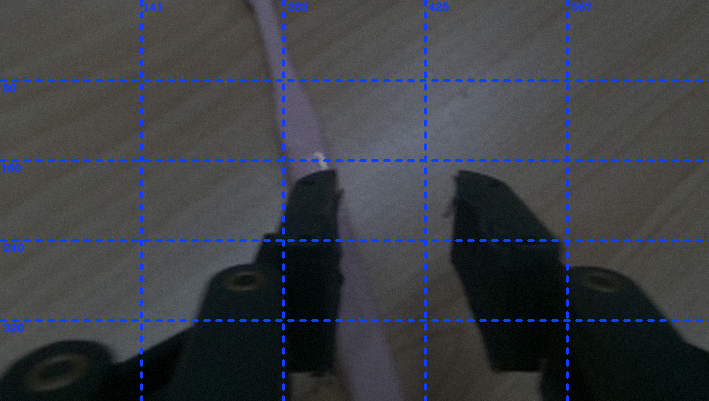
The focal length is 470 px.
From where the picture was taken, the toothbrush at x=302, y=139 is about 139 mm away.
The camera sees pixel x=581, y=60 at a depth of 157 mm.
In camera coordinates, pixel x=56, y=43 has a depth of 144 mm.
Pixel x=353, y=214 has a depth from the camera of 132 mm.
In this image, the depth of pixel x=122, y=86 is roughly 141 mm.
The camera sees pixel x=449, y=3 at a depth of 161 mm.
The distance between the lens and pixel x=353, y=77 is 148 mm.
